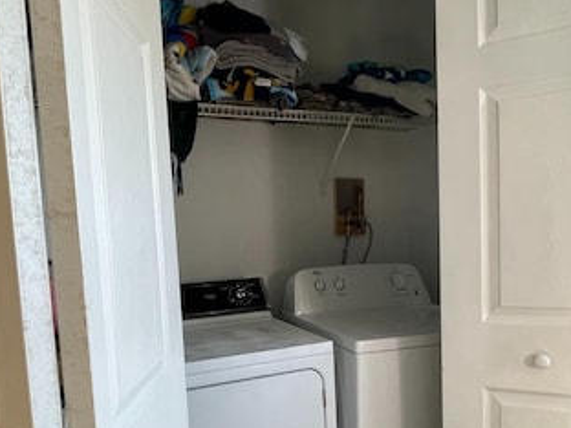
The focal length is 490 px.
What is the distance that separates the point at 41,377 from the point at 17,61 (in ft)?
1.22

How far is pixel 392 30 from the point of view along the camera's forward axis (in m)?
2.66

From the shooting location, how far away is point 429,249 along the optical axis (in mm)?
2606

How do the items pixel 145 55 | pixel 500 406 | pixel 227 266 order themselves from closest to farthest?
pixel 145 55
pixel 500 406
pixel 227 266

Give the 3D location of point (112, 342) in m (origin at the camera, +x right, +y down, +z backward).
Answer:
(-0.25, 0.18, -0.66)

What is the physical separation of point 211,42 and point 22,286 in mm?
1531

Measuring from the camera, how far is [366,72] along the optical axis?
89.6 inches

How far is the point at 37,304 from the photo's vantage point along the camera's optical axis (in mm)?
567

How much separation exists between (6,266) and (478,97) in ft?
4.10

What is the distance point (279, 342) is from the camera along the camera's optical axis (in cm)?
158

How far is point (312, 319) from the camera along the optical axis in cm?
196

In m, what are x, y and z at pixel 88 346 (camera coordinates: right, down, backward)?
(-0.25, 0.17, -0.59)

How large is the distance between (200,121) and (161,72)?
1.13 m

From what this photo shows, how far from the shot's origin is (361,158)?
100 inches

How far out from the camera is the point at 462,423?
4.62 feet

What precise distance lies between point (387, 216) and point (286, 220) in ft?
1.92

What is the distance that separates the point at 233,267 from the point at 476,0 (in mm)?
1361

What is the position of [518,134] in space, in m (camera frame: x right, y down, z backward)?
(0.61, -0.20, -1.35)

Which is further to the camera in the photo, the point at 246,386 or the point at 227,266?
the point at 227,266

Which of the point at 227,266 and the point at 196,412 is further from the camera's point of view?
the point at 227,266

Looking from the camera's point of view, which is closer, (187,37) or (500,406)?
(500,406)

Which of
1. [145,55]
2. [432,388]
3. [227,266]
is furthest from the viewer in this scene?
[227,266]

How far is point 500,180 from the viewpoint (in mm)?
1366
